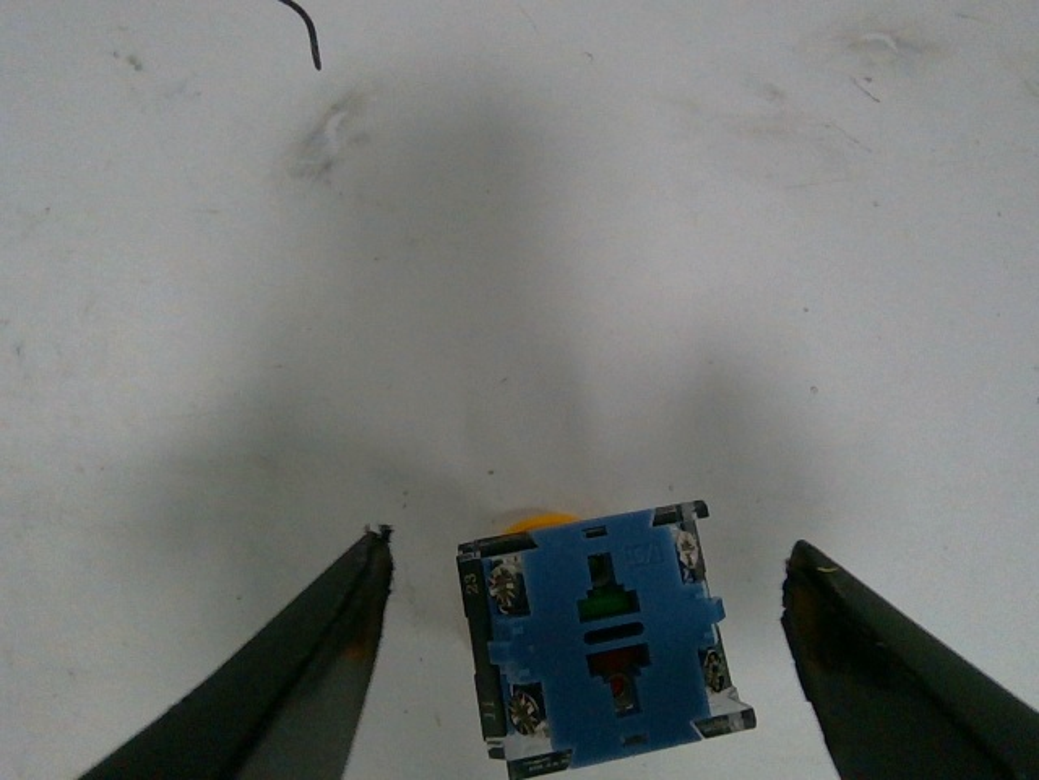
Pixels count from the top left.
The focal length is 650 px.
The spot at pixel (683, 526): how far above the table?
It's 75 mm up.

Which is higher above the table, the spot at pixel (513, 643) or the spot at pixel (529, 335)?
It's the spot at pixel (513, 643).

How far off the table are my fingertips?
The drop is 61 mm.

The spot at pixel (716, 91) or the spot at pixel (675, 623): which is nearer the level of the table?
It's the spot at pixel (716, 91).

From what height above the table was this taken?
It's 164 mm up.

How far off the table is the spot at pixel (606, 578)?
Its height is 73 mm.

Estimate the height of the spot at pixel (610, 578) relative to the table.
Its height is 74 mm.

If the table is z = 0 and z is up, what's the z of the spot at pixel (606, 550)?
It's 75 mm up.

